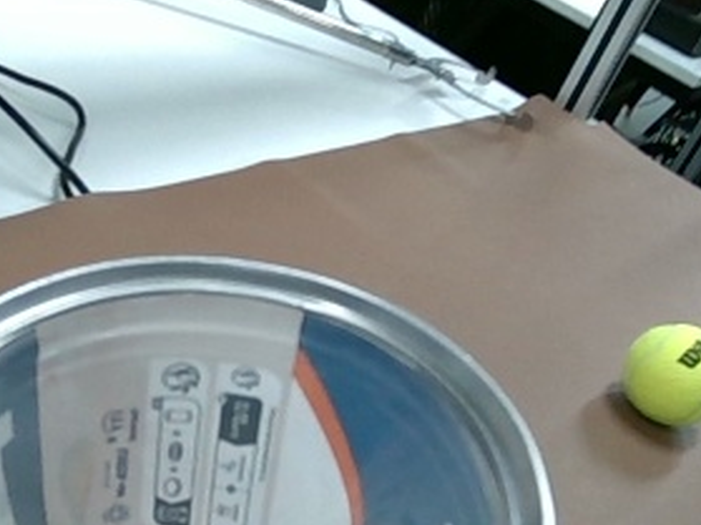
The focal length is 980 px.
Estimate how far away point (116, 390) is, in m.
0.16
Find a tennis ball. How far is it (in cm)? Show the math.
Location: (682, 368)
Endpoints: (678, 325), (678, 425)
Size in the image = 425 - 325 = 100 px
True size: about 6.7 cm
Depth = focal length * true size / size in the image = 980 * 6.7 / 100 = 65.7 cm
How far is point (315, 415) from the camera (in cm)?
16.0
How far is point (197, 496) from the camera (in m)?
0.17
